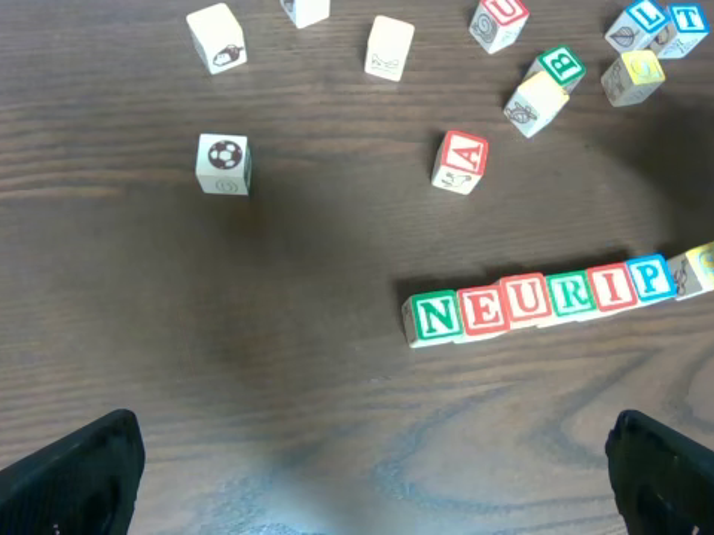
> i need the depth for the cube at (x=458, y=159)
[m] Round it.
0.33
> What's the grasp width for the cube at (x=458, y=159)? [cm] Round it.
3
